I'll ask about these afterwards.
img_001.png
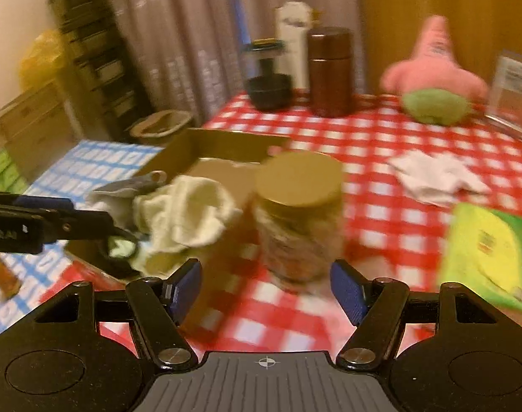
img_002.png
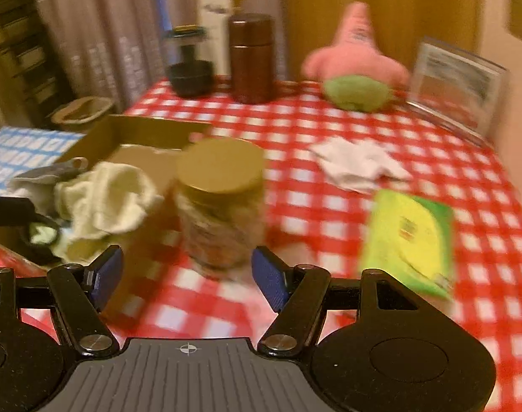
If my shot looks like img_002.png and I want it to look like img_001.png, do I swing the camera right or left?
Left

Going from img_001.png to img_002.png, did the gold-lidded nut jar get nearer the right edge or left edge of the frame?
Left edge

